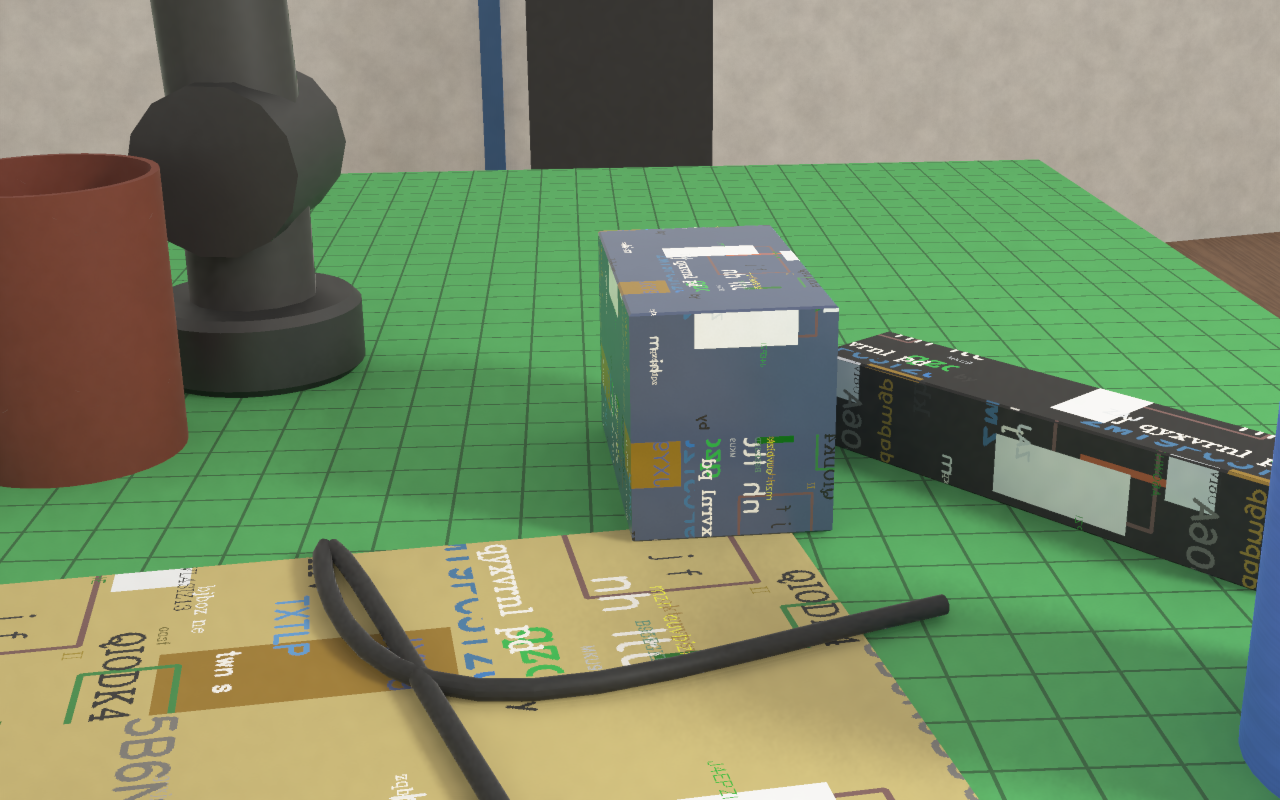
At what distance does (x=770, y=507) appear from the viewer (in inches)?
22.09

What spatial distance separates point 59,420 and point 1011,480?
1.161 feet

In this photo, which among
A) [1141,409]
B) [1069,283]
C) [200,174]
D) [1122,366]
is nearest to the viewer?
[1141,409]

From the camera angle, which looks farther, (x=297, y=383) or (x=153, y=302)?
(x=297, y=383)

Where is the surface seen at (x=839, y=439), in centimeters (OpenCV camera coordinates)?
(8.0, 1.6, 64.7)

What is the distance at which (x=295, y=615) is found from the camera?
510 mm

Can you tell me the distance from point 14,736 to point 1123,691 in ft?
1.01

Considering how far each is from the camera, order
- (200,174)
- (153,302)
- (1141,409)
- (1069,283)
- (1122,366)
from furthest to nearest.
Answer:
(1069,283)
(1122,366)
(200,174)
(153,302)
(1141,409)

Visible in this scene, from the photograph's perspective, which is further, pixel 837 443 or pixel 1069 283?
pixel 1069 283

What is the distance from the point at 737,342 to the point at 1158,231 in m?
3.38

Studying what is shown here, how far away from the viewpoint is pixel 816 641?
1.585 ft

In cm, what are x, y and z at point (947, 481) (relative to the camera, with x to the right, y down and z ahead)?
(11.5, 3.1, 60.8)

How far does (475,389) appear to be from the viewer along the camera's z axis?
723mm

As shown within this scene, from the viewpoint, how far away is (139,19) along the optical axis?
9.551 ft

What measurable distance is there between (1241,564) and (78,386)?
0.42 m

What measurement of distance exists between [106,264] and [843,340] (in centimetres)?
35.1

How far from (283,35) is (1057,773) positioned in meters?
0.46

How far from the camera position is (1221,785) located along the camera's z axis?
0.41 meters

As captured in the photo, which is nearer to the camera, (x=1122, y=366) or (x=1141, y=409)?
(x=1141, y=409)

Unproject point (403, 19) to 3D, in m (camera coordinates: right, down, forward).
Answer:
(-0.445, -0.716, 3.050)

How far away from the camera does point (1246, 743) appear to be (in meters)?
0.42

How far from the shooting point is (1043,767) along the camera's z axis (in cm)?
42.3

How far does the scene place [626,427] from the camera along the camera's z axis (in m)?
0.56
